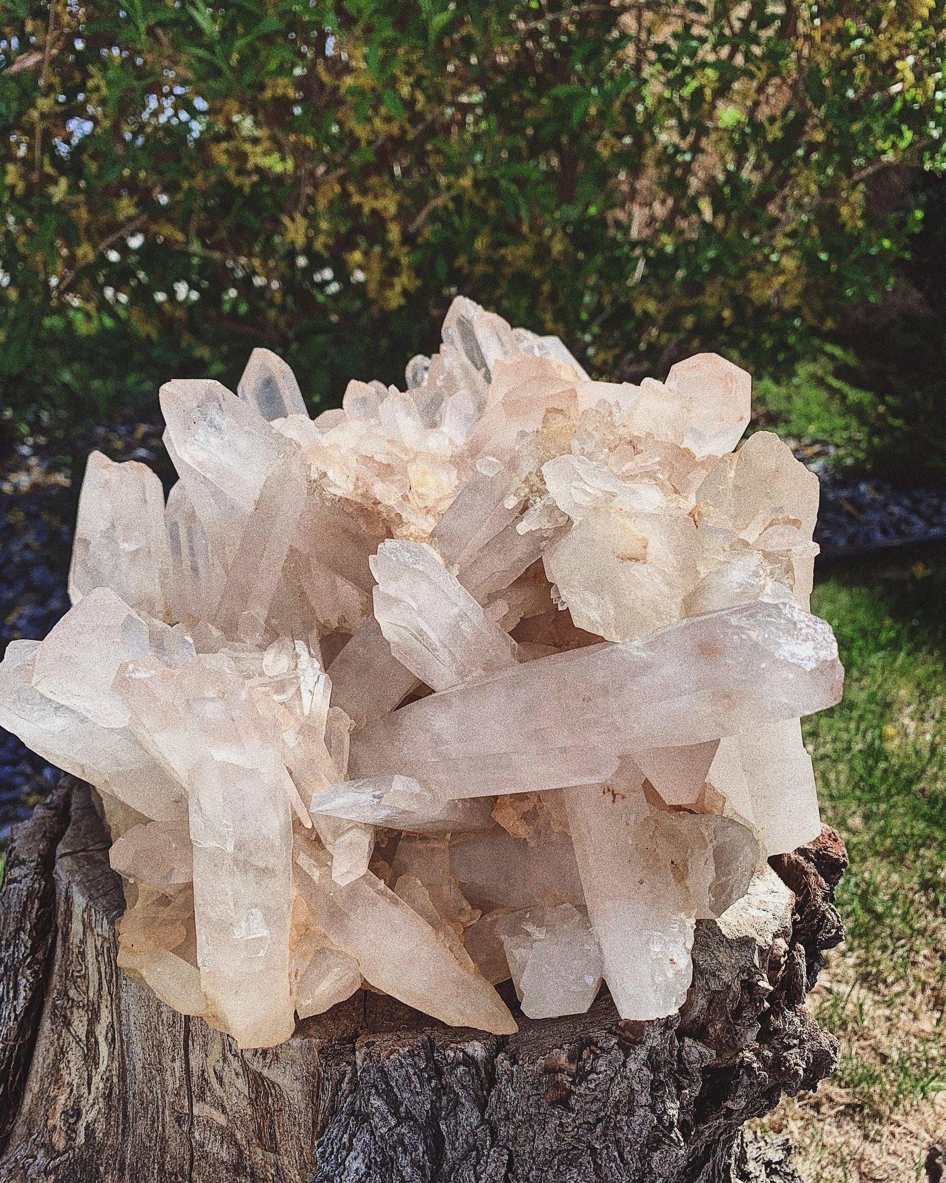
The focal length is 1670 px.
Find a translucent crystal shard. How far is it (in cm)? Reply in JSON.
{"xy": [609, 703], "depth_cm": 56.9}
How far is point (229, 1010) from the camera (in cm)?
57.0
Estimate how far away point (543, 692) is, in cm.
58.0
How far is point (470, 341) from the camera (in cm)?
80.4
